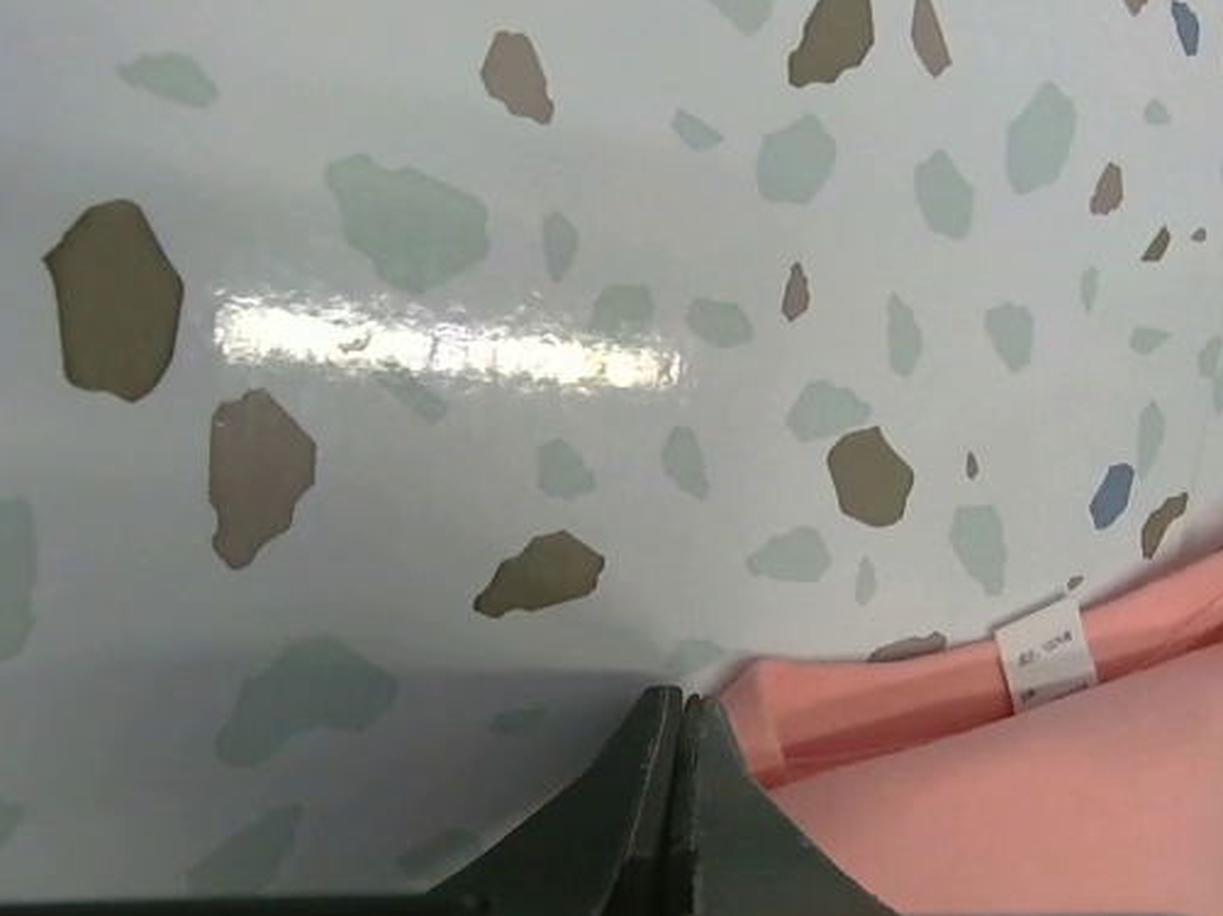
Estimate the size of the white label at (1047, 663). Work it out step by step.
Real size ≈ 1.9 cm
Endpoints: (1031, 614), (1059, 697)
Size in pixels = √((1059 − 1031)² + (697 − 614)²) = 88 px
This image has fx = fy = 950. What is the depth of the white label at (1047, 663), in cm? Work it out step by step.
Distance = focal length × real size ÷ size in pixels = 950 × 1.9 ÷ 88 = 20.5 cm
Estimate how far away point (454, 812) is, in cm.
13.6
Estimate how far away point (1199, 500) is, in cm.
22.6
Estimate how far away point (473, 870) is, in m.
0.08
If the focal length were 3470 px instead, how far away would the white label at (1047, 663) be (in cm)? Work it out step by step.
Distance = focal length × real size ÷ size in pixels = 3470 × 1.9 ÷ 88 = 74.9 cm
